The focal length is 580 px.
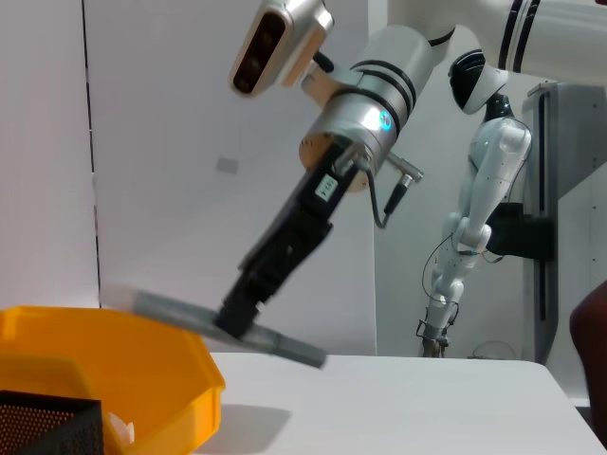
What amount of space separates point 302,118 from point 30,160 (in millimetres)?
348

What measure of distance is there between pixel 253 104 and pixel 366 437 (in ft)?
1.56

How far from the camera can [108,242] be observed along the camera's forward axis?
84.8cm

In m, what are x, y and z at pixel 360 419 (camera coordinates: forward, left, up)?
(0.557, -0.061, -0.182)

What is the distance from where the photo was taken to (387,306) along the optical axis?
258.7 centimetres

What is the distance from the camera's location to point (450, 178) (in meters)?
2.53

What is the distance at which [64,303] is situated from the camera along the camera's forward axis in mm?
767

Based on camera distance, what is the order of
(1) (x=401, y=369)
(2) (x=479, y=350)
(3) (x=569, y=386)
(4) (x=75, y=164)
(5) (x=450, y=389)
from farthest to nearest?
1. (2) (x=479, y=350)
2. (3) (x=569, y=386)
3. (4) (x=75, y=164)
4. (1) (x=401, y=369)
5. (5) (x=450, y=389)

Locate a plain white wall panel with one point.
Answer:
(191, 190)

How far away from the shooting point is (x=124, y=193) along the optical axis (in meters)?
0.84

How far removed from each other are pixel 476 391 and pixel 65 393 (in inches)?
16.76

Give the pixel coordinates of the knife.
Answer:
(289, 347)

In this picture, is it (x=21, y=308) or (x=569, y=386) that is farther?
(x=569, y=386)

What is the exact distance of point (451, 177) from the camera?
2.53 meters

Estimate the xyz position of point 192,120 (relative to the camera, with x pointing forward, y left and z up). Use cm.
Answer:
(81.9, 14.8, 15.5)

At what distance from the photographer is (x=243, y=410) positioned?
0.58m

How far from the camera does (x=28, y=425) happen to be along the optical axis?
340 millimetres

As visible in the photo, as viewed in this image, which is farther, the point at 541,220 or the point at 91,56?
the point at 541,220

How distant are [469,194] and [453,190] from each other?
60.1 cm
